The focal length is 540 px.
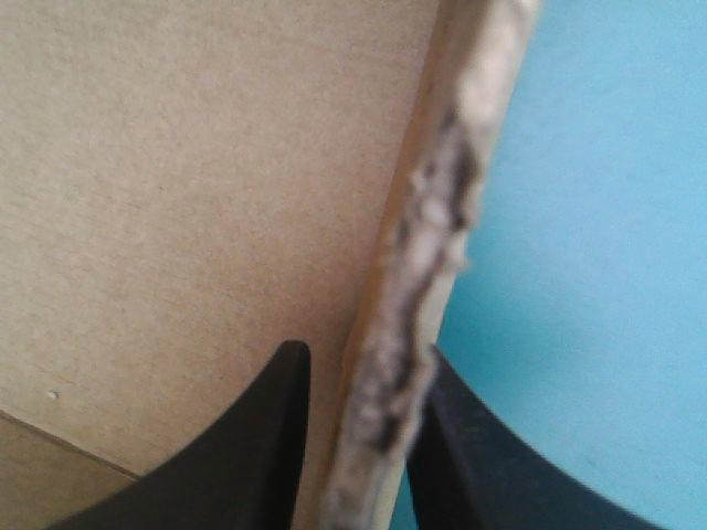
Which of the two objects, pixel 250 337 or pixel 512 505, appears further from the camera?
pixel 250 337

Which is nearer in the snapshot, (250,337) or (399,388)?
(399,388)

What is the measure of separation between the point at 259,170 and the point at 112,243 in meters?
0.06

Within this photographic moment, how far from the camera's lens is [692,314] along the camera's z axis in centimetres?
15.8

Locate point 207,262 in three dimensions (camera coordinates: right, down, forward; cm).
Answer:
(-4.7, 0.7, 17.6)

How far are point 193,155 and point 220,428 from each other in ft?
0.36

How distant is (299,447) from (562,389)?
0.303 feet

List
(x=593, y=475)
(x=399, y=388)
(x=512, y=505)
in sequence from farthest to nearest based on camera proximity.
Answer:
(x=593, y=475)
(x=399, y=388)
(x=512, y=505)

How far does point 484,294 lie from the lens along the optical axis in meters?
0.17

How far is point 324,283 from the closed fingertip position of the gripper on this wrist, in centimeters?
5.2

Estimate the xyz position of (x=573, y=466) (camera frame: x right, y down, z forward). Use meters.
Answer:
(0.067, 0.068, 0.166)

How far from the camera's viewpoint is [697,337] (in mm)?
158

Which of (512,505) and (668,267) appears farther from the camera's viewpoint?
(668,267)

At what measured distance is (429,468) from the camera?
95 millimetres

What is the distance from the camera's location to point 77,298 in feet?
0.60

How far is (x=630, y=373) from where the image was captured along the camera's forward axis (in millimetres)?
161

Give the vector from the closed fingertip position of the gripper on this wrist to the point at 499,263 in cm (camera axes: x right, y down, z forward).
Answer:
(4.3, -2.5, 4.3)

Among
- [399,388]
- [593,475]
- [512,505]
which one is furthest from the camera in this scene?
[593,475]

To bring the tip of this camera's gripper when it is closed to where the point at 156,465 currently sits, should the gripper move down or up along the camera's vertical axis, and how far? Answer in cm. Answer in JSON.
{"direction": "down", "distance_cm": 4.2}

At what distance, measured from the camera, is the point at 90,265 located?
0.18 meters

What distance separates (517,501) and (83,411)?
0.17 m

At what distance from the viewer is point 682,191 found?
0.16m

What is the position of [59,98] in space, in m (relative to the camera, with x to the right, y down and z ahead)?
(-0.094, -0.045, 0.176)

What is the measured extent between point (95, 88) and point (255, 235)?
0.226ft

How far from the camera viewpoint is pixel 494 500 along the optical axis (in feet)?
0.21

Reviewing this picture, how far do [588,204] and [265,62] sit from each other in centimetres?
10.5

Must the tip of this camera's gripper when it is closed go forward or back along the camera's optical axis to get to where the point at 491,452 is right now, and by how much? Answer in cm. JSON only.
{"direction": "back", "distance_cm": 4.4}
